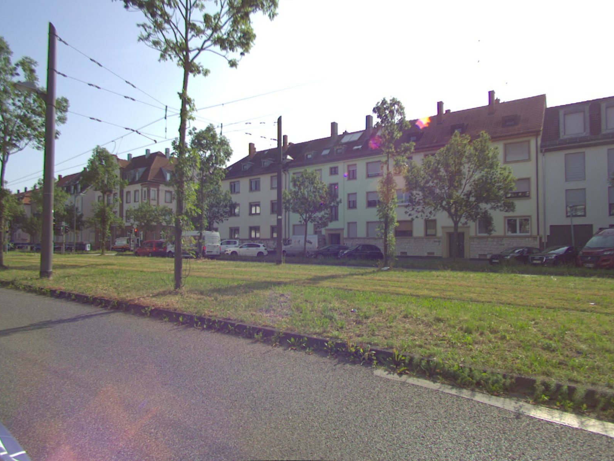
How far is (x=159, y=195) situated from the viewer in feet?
220

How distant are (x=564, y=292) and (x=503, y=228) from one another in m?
26.4

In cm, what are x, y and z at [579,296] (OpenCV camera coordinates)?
(614, 145, 894)

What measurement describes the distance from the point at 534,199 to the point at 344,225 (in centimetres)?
1798

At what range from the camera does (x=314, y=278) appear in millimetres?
13854

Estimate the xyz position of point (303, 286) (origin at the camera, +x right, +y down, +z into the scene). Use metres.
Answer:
(-0.10, 1.57, 11.06)

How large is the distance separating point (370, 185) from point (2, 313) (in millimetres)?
36338

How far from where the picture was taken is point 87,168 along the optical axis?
107 feet

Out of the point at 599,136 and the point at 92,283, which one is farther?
the point at 599,136

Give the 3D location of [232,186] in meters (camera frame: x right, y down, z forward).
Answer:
(-10.47, -5.98, 53.36)

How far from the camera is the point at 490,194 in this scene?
25.5 m

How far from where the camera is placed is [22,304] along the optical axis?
8844mm

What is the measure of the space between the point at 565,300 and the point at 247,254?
3152 centimetres

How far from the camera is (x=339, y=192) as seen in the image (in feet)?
141

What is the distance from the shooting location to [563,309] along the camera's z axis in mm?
7364

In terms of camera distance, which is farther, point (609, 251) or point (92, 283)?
point (609, 251)

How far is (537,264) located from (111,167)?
32785 millimetres

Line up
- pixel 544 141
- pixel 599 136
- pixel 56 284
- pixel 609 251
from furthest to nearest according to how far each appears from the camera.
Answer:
pixel 544 141 → pixel 599 136 → pixel 609 251 → pixel 56 284

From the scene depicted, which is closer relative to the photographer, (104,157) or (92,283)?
(92,283)

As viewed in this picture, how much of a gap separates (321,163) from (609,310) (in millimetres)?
38914

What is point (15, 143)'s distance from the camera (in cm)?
1691

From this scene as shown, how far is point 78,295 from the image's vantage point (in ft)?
29.8

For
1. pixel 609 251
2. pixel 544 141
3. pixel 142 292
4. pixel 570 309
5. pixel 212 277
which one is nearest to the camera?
pixel 570 309
